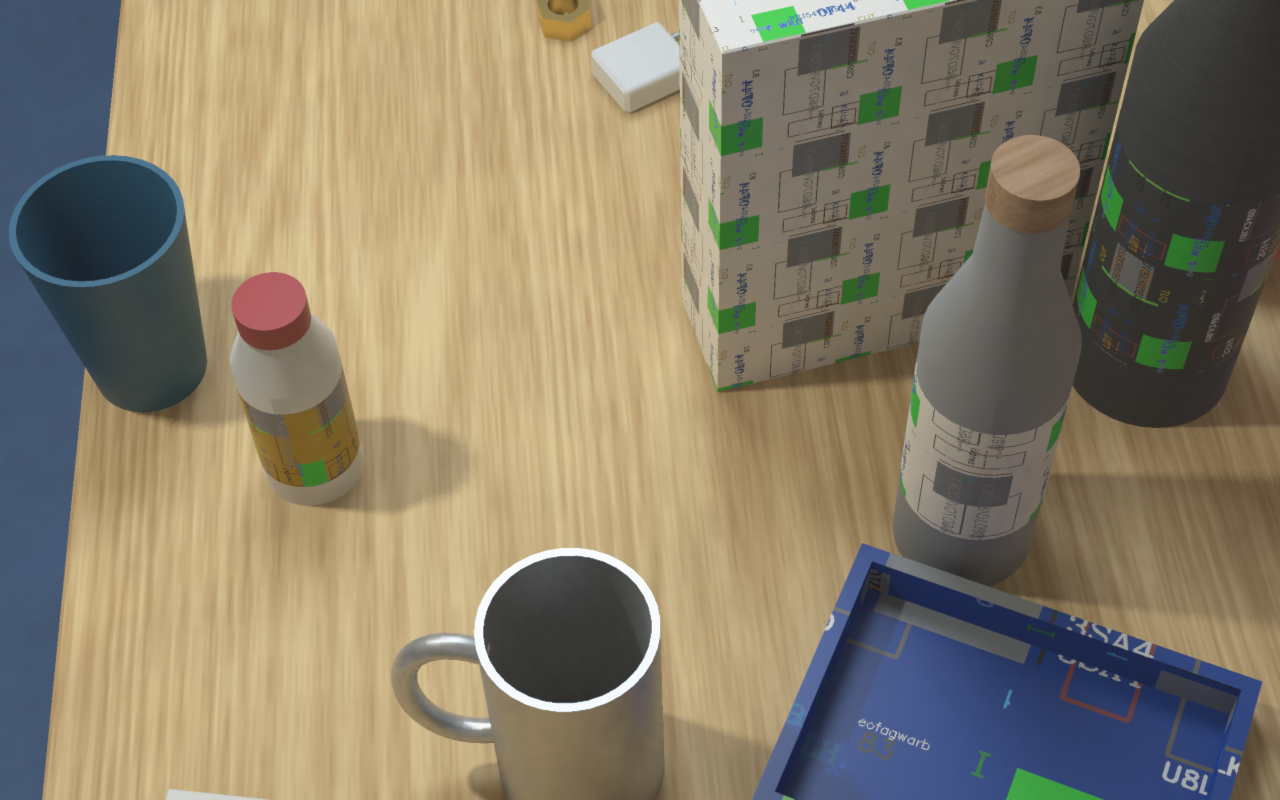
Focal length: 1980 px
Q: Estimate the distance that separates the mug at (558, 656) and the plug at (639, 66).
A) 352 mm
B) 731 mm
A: A)
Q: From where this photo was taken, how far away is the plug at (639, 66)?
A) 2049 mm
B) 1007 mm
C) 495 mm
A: B)
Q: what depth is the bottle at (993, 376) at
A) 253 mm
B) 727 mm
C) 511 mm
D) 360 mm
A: B)
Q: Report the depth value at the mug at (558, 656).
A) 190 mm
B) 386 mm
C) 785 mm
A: C)
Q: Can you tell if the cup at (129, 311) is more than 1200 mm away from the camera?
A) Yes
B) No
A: B)
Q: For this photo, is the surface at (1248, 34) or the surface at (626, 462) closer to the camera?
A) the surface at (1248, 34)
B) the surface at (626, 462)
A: A)
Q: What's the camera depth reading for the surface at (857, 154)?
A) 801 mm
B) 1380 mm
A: A)
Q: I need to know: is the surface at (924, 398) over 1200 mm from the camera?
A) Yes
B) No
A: B)
